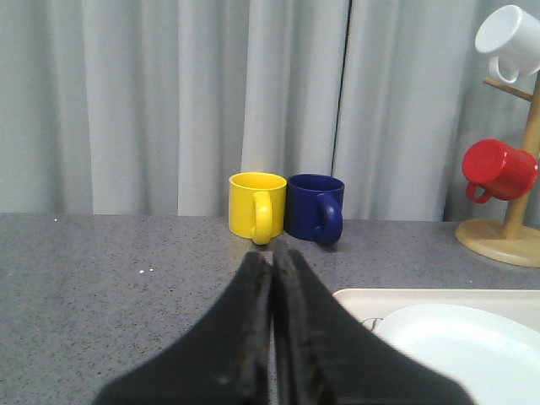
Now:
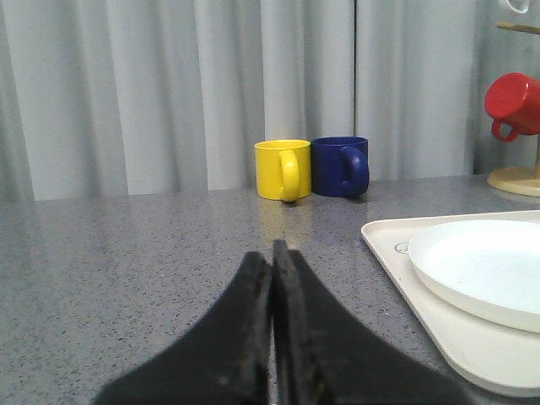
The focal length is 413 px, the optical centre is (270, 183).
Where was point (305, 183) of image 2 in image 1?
[278, 223]
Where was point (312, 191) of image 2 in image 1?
[284, 230]
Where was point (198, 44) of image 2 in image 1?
[178, 65]
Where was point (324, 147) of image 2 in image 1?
[300, 190]
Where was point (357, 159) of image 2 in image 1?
[331, 209]
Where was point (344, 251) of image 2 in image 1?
hidden
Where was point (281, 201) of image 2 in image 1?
[251, 241]
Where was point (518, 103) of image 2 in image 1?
[495, 172]
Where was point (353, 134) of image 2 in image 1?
[331, 172]
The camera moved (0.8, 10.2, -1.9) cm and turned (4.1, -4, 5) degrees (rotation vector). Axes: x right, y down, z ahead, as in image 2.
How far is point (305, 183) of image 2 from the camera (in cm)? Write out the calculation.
Match in image 1: (278, 223)
Lens distortion: small
With the camera's turn undone = (278, 223) rotated by (-4.1, 4, -5) degrees = (312, 251)
Parallax in y = 251 - 183 = 68 px
Pixels from centre = 251 - 183 = 68 px
Depth = (focal length * move down - pixels from centre * move ahead) / parallax = (413 * 10.2 - 68 * (-1.9)) / 68 = (4212.6 - (-129.2)) / 68 = 4341.8 / 68 = 63.9 cm
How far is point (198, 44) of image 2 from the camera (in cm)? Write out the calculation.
Match in image 1: (178, 65)
Lens distortion: small
With the camera's turn undone = (178, 65) rotated by (-4.1, 4, -5) degrees = (201, 105)
Parallax in y = 105 - 44 = 61 px
Pixels from centre = 105 - 183 = -78 px
Depth = (focal length * move down - pixels from centre * move ahead) / parallax = (413 * 10.2 - (-78) * (-1.9)) / 61 = (4212.6 - 148.2) / 61 = 4064.4 / 61 = 66.6 cm
